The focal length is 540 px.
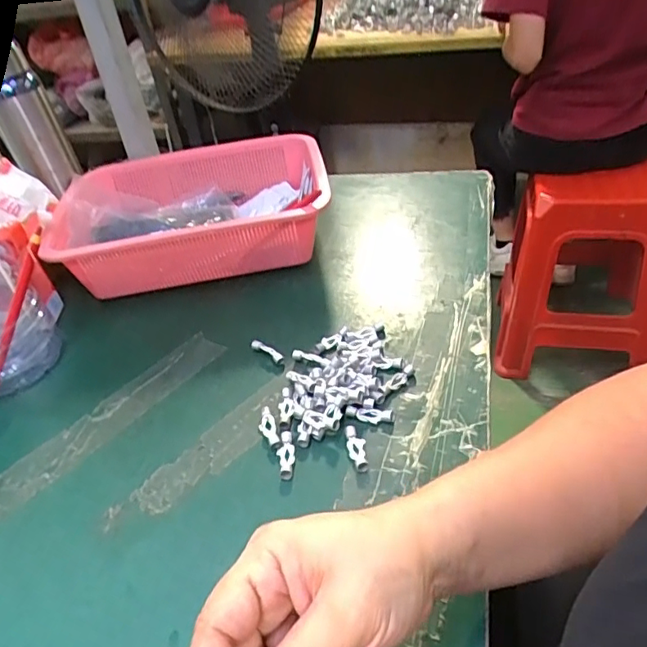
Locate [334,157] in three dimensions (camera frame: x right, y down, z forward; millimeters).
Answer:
(42, -651, 2121)

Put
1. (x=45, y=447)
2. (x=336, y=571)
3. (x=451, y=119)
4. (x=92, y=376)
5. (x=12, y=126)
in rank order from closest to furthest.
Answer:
1. (x=336, y=571)
2. (x=45, y=447)
3. (x=92, y=376)
4. (x=12, y=126)
5. (x=451, y=119)

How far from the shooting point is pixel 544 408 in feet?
4.497

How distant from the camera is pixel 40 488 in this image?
1.333 feet

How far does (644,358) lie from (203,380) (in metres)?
1.268

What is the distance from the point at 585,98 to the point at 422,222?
74.3cm

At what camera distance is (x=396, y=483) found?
368 mm

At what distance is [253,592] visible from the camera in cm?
21.4

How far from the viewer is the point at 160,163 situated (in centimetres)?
66.9

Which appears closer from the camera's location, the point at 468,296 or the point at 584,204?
the point at 468,296

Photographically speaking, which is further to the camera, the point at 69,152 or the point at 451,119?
the point at 451,119

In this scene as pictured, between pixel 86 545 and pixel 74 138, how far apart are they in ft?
6.054

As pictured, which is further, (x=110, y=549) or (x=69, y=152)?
(x=69, y=152)

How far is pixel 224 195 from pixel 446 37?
0.819 metres

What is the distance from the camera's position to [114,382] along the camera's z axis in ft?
1.610

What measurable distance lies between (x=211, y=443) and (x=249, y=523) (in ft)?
0.258

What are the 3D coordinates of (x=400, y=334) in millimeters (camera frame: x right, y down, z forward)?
(70, 10, 490)

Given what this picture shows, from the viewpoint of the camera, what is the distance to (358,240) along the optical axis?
61.5cm

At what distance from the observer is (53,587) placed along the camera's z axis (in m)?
0.343

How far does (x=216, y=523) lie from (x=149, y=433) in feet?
0.348

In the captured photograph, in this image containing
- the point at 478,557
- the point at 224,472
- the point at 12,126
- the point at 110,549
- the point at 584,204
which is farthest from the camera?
the point at 584,204

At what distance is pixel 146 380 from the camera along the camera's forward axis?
48.3 cm

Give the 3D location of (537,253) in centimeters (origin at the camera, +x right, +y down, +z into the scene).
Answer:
(50.6, -16.4, 127.5)
